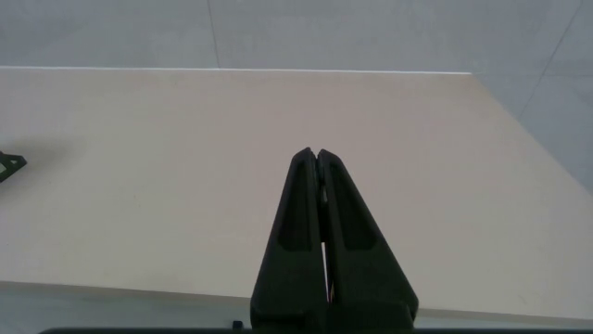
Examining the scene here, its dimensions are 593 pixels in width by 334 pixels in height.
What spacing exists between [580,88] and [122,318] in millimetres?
979

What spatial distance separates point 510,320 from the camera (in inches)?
11.29

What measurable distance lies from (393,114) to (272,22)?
35.2 cm

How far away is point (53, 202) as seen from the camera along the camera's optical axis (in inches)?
15.05

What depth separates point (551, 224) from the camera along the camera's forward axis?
0.354 meters

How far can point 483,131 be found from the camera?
0.474 meters

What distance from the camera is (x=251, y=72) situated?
0.618m

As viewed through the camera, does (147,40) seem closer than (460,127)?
No

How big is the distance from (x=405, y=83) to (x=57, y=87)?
68.7cm

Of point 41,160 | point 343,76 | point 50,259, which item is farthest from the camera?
point 343,76

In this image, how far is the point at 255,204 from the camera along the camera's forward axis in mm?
374

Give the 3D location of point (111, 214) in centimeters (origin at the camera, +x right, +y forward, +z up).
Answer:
(-22.2, 36.6, -5.8)

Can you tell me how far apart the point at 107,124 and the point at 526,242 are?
24.21 inches

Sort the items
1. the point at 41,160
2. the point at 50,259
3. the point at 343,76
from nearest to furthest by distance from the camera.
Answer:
the point at 50,259, the point at 41,160, the point at 343,76

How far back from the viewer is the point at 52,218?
364 mm

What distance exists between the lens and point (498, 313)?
285 millimetres

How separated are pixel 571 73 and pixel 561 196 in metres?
0.462

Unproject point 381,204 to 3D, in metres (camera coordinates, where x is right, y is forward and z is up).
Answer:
(0.107, 0.372, -0.046)

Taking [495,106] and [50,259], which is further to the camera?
[495,106]

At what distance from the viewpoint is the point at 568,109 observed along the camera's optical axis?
724 mm

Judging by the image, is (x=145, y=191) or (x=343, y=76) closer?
(x=145, y=191)

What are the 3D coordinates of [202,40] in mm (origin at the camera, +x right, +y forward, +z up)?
(-218, 715, 300)

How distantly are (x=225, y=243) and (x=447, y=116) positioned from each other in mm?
407
